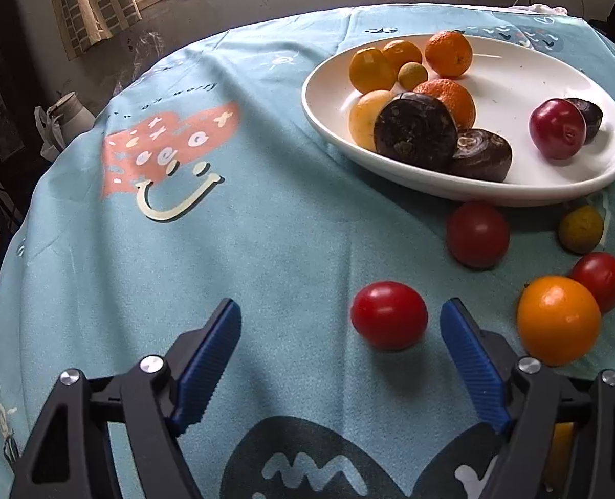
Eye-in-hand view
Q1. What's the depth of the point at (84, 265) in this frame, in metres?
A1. 0.182 metres.

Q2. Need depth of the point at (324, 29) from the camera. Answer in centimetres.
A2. 40.4 centimetres.

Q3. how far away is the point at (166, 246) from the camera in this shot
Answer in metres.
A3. 0.179 metres.

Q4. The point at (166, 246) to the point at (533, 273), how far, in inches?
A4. 8.0 inches.

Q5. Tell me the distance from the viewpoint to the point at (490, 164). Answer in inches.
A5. 5.2 inches.

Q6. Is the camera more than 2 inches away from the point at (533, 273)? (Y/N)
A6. Y.

